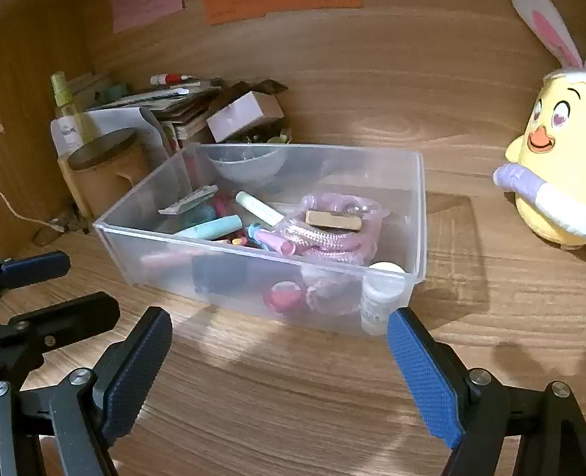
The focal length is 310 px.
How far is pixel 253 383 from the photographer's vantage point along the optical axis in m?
0.195

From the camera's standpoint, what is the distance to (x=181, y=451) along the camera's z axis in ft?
0.514

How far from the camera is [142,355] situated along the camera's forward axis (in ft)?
0.276

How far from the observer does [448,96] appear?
31.3 cm

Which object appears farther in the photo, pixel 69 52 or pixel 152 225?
pixel 69 52

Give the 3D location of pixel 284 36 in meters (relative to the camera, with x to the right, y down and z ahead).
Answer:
(-0.008, -0.245, 0.329)

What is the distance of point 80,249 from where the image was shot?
34.0 cm

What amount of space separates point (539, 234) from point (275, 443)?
295 mm

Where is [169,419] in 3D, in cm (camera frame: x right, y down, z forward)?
(-8.1, 12.3, 17.5)

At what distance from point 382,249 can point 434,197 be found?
0.114m

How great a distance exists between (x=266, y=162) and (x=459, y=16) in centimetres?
28.1

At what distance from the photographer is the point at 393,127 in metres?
0.363

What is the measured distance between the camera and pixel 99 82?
39.7 cm

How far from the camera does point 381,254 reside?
0.277m

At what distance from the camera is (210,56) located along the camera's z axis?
1.215 feet

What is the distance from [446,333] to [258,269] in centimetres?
14.4

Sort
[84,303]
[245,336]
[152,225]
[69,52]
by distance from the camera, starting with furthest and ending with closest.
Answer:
[69,52]
[152,225]
[245,336]
[84,303]

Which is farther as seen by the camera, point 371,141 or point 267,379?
point 371,141

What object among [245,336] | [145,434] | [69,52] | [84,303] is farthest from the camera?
[69,52]

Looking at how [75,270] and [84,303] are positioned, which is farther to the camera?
[75,270]

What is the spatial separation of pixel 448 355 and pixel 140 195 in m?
0.284

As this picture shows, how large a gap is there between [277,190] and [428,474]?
30.3cm

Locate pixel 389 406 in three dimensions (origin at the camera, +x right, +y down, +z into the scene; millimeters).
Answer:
(61, 105, 170)
